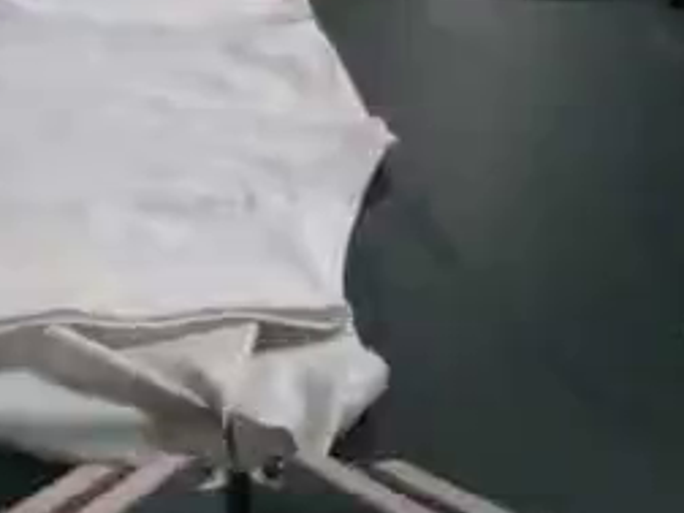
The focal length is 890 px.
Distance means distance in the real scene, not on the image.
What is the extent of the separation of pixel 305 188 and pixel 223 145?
0.048 m

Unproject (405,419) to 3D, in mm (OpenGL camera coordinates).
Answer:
(17, -46, -261)

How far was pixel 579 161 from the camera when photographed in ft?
1.318

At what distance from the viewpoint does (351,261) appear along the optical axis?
323 mm

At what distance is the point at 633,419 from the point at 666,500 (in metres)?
0.029

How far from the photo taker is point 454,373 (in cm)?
27.9

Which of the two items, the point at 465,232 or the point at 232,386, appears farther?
the point at 465,232

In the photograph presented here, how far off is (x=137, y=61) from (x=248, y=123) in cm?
9.6

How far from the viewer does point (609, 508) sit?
0.243 metres

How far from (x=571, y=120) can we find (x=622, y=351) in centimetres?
16.8

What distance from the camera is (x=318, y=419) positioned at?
23.4cm

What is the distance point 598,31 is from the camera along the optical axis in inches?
21.29

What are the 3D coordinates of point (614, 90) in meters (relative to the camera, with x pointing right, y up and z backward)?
(0.133, 0.083, -0.470)

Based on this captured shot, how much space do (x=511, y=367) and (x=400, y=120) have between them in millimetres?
170

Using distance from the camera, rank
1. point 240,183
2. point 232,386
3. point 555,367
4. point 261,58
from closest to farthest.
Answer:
point 232,386, point 555,367, point 240,183, point 261,58

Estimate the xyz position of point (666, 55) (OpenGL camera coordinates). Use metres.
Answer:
(0.173, 0.110, -0.514)

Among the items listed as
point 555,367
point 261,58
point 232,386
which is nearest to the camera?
point 232,386

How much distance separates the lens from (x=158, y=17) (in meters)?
0.507

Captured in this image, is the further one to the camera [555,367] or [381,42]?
[381,42]

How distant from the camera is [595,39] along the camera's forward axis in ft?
1.731

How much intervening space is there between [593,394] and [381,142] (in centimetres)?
15.2

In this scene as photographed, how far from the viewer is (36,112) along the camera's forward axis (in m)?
0.390

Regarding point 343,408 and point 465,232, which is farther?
point 465,232
